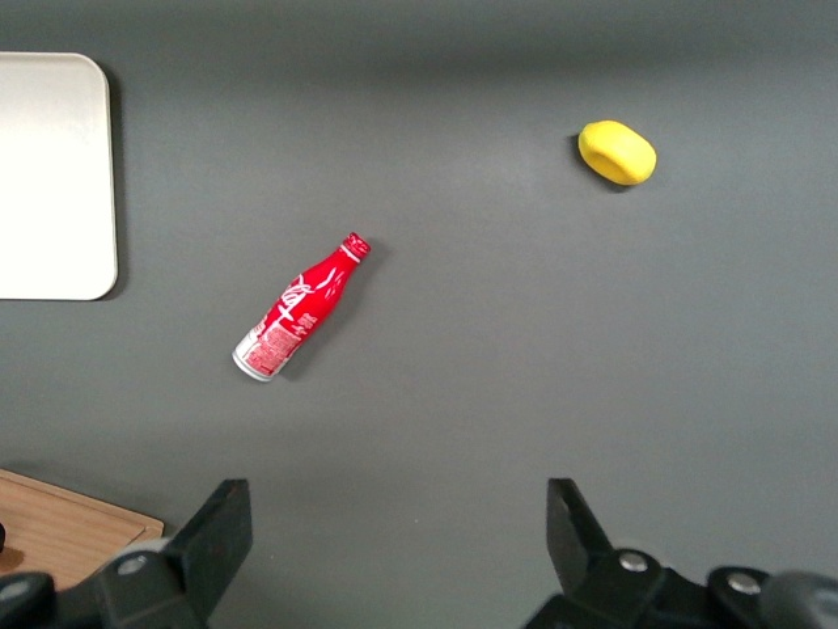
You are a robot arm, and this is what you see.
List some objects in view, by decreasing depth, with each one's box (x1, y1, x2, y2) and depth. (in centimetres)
white tray: [0, 52, 118, 300], 56.7 cm
brown wooden board: [0, 470, 164, 590], 56.2 cm
yellow lemon: [579, 121, 657, 186], 51.4 cm
red coca-cola bottle: [233, 233, 371, 381], 51.4 cm

